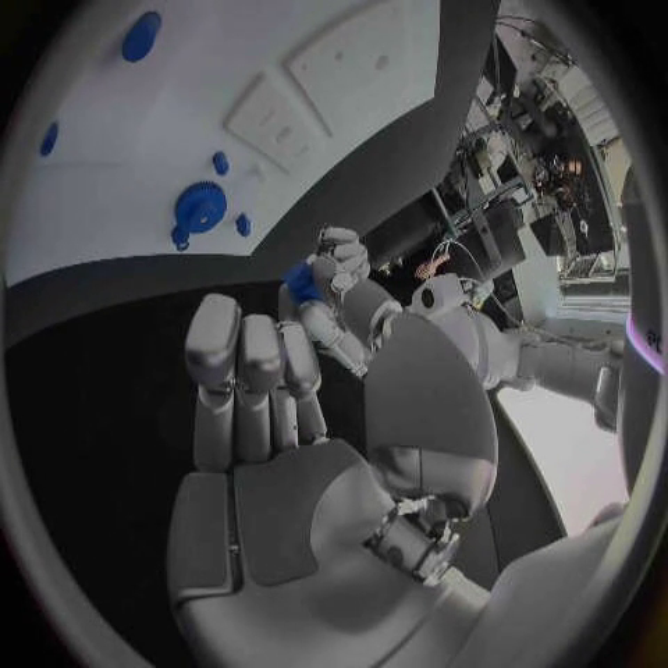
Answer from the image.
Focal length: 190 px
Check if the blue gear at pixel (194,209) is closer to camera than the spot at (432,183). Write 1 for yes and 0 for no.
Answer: 1
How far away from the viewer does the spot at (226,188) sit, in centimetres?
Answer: around 17.4 centimetres
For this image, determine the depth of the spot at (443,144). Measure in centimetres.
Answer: around 28.4 centimetres
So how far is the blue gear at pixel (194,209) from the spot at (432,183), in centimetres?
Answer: around 63.2 centimetres
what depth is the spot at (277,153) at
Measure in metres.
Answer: around 0.166 metres
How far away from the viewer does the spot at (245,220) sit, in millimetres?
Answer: around 231 millimetres
